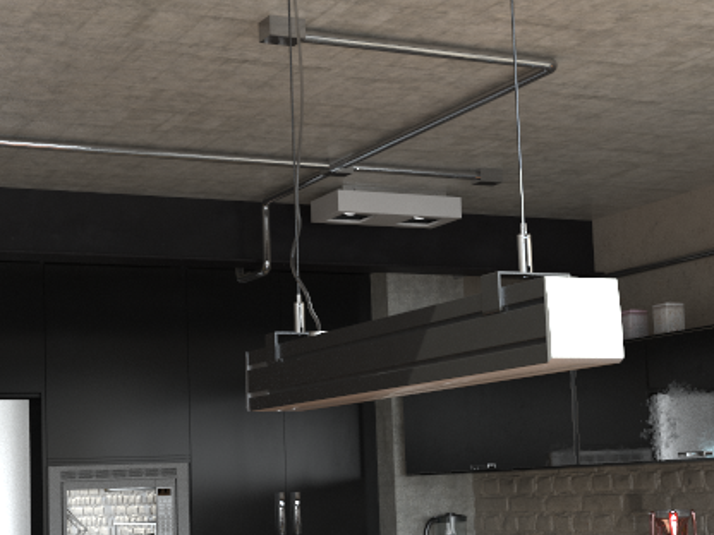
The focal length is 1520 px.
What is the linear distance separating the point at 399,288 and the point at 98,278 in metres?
1.32

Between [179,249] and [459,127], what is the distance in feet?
4.15

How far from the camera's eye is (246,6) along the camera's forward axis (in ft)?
10.5

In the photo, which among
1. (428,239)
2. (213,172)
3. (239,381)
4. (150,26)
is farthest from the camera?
(239,381)

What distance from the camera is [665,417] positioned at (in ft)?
16.1

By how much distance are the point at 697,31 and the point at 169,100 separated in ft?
4.41

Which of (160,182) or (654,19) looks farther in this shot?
(160,182)

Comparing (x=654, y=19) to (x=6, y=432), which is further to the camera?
(x=6, y=432)

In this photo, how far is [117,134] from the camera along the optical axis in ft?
14.1

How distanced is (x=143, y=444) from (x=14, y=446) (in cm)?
53

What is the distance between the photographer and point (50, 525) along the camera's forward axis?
5.98m

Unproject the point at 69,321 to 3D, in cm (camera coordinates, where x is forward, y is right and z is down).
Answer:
(615, -116, 22)

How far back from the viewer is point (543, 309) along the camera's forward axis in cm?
208

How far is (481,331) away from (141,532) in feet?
13.7

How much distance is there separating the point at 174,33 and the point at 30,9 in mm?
338

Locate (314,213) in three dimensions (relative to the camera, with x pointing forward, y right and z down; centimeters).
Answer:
(518, -14, -18)

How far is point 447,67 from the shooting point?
3720 mm

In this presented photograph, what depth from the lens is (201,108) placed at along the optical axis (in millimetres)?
4032

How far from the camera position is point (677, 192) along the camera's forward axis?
545 cm

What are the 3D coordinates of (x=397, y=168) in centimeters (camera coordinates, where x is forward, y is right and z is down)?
(477, 13, -31)

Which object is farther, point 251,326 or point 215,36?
point 251,326

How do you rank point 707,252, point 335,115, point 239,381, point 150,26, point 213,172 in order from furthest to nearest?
point 239,381 → point 707,252 → point 213,172 → point 335,115 → point 150,26

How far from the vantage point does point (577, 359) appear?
2072 mm
